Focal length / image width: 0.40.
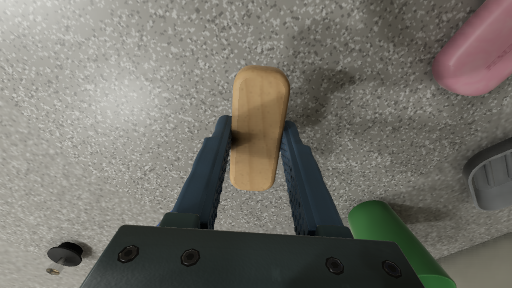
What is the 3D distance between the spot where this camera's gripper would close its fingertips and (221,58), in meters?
0.08

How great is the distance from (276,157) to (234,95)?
0.176 feet

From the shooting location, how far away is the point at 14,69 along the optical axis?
0.659 ft

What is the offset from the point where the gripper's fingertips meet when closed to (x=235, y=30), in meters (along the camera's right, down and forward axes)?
(-0.018, -0.084, 0.016)

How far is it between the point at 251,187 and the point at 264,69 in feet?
0.29

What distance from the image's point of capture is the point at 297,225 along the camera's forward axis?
91 mm

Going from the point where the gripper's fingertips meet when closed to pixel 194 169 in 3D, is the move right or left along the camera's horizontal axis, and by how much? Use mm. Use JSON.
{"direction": "left", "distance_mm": 30}

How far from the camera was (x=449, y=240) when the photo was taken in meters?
0.32

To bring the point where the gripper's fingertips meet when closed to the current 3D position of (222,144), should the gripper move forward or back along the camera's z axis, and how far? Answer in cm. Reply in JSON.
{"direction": "back", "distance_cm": 4.4}

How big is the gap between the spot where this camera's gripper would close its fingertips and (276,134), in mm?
27

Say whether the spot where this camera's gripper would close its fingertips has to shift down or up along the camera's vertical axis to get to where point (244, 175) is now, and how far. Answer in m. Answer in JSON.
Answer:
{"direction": "down", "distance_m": 0.037}

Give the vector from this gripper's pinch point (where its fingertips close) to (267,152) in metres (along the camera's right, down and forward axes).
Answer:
(0.008, 0.019, -0.015)

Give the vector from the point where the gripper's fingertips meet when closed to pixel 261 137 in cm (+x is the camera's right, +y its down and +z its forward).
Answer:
(0.3, 0.8, -2.1)

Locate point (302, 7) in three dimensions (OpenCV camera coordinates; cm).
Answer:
(3.8, -11.1, 17.5)

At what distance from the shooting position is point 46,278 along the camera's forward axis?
38.2 centimetres

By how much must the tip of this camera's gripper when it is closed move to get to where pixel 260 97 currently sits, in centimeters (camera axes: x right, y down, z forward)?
(0.2, -1.6, -3.5)

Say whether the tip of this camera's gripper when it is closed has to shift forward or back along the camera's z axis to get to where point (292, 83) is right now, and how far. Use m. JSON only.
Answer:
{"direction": "forward", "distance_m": 0.038}

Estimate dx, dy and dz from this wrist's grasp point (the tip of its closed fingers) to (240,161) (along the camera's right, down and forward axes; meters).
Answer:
(-0.012, 0.026, -0.011)

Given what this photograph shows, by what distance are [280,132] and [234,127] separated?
0.03m

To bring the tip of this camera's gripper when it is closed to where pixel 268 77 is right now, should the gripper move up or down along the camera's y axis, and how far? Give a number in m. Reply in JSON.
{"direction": "up", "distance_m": 0.026}
